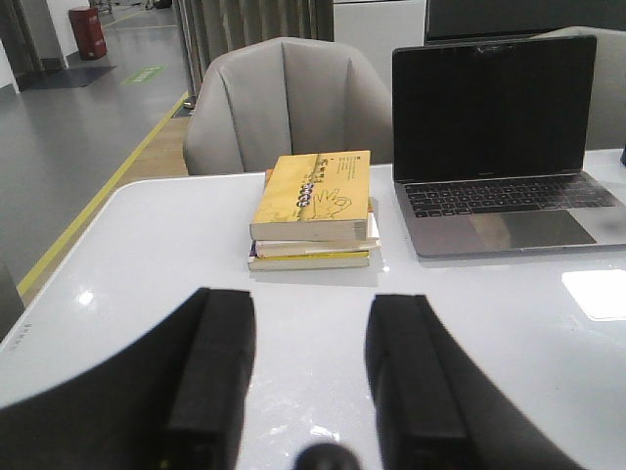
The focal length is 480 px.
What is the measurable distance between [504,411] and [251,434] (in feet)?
1.235

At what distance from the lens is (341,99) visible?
1.076 metres

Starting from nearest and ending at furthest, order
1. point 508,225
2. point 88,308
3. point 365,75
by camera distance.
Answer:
point 88,308 < point 508,225 < point 365,75

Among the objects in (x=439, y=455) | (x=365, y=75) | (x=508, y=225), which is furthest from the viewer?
(x=365, y=75)

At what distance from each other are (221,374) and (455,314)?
0.470 m

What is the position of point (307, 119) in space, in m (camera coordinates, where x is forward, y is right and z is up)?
(1.099, -0.014, 0.213)

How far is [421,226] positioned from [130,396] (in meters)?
0.610

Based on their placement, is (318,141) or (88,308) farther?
(318,141)

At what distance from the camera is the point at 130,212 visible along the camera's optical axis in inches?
30.20

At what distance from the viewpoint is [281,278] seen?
593mm

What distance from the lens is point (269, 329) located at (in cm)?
51.6

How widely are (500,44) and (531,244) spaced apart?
30.5cm

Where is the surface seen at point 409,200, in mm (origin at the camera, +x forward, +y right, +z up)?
(722, 144, 19)

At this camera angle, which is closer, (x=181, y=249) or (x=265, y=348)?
(x=265, y=348)

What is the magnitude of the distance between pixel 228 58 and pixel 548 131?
2.237 ft

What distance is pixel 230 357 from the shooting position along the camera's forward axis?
0.293 feet

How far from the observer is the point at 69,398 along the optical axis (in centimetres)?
6.9

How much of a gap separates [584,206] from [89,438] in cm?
73.7

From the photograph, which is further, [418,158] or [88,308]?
[418,158]

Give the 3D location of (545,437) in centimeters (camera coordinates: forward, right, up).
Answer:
(7.0, 3.3, -3.2)

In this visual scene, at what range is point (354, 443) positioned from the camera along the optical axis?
395 mm

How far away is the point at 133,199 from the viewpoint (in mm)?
807

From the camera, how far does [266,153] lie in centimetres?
111.4
